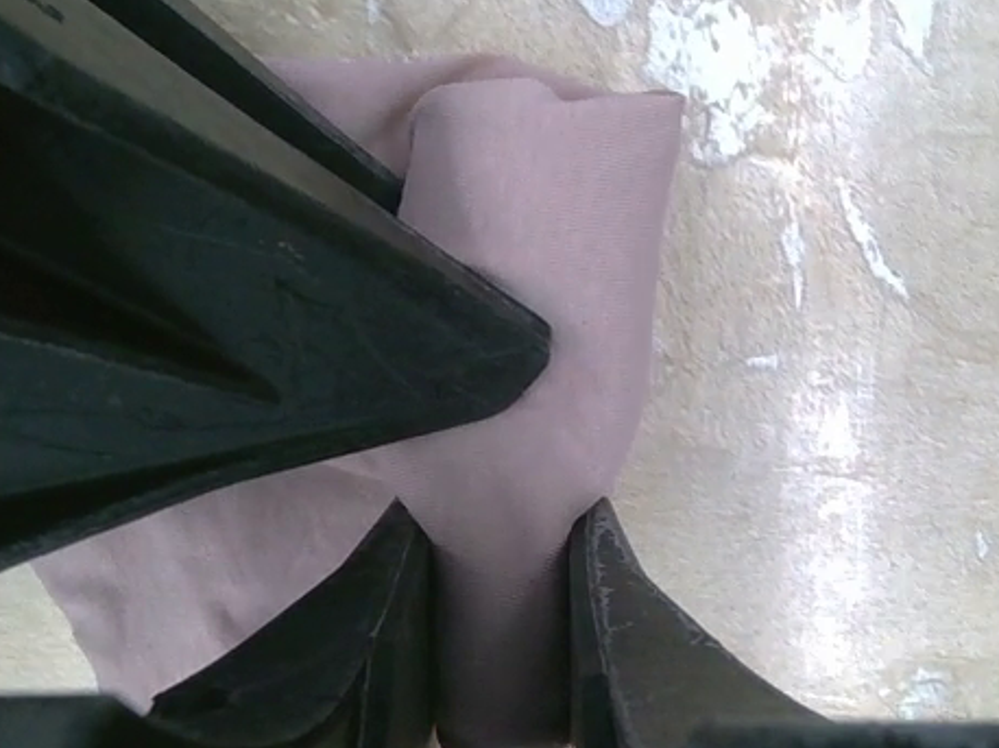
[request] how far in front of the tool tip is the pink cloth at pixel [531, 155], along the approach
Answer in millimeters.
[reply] around 14 mm
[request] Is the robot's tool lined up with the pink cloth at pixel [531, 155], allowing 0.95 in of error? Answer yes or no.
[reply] no
